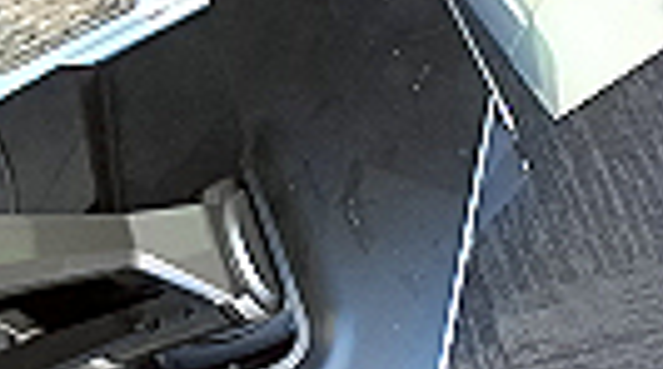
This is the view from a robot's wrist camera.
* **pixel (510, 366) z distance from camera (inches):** 25.5
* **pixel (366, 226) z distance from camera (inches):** 15.6
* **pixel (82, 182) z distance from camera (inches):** 18.8
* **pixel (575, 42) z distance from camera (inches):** 17.5
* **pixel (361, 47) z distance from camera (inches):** 16.8
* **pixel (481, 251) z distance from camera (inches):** 26.3
